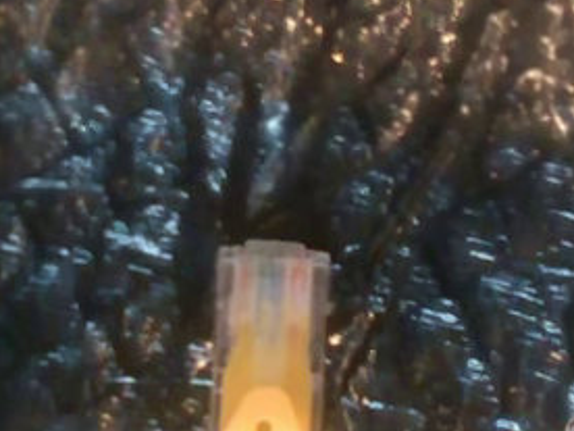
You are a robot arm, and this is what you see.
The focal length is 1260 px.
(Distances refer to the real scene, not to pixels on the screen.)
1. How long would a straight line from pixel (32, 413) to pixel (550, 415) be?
6.0 cm
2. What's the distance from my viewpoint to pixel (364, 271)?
14.1 cm
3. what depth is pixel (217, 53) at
13.3 cm
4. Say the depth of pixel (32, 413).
13.9 cm
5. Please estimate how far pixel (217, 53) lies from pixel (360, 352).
3.7 cm
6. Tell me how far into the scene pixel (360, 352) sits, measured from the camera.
14.3 cm
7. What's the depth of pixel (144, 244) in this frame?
13.7 cm
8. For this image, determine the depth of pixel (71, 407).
14.0 cm
